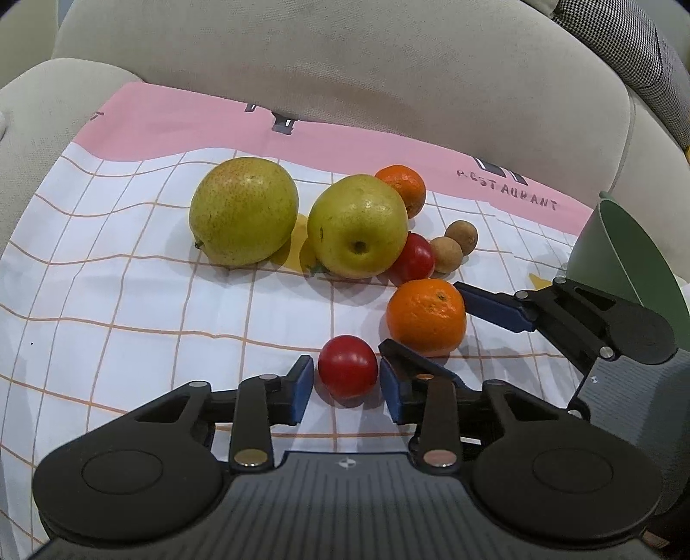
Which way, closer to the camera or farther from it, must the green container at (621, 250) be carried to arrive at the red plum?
Closer.
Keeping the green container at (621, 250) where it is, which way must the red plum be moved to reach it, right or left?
Right.
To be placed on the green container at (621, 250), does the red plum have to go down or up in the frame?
Up.
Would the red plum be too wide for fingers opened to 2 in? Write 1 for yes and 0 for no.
0
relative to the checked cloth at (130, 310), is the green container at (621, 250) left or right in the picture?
Right.
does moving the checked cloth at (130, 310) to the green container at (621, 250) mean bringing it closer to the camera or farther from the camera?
Farther.
